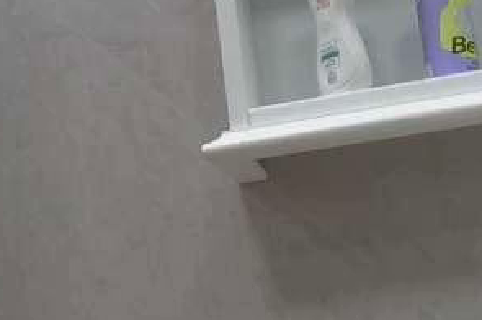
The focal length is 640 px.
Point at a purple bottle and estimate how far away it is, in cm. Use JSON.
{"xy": [445, 4], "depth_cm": 52.1}
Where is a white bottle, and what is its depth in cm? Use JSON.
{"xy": [342, 62], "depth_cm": 53.0}
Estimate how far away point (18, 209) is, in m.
0.66
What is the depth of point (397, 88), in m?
0.50
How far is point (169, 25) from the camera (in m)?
0.64
